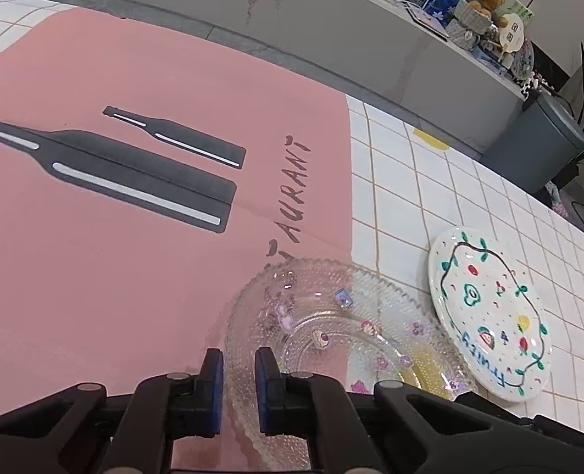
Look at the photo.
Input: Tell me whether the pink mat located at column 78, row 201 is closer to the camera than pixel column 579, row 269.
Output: yes
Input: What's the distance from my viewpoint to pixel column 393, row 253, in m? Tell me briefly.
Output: Roughly 0.28 metres.
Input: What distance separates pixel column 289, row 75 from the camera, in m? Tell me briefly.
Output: Somewhere near 0.37 metres.
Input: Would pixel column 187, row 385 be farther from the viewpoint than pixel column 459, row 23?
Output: no
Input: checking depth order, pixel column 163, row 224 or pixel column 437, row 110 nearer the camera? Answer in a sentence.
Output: Pixel column 163, row 224 is the nearer one.
